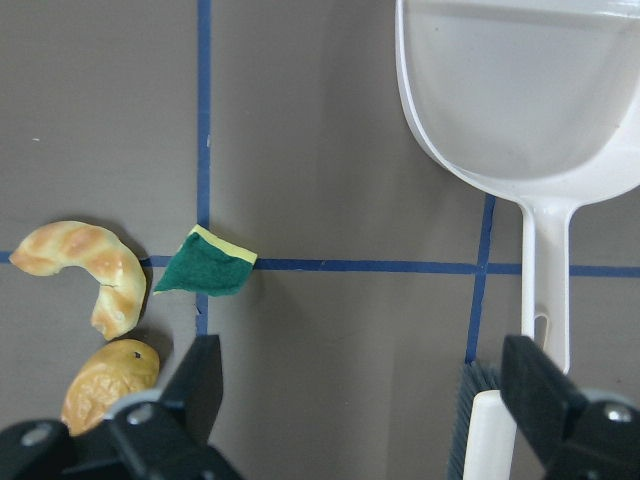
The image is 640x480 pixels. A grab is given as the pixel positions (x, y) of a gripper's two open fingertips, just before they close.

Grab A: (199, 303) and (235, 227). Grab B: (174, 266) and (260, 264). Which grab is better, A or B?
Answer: A

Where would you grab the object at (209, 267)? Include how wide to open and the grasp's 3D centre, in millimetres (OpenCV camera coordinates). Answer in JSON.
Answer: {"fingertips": [[169, 240], [249, 297]], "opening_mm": 79, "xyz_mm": [-94, 25, 378]}

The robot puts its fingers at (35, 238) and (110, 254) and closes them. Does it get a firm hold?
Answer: No

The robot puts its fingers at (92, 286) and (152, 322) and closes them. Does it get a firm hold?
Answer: Yes

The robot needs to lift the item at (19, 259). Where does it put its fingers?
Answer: [[88, 328], [100, 218]]

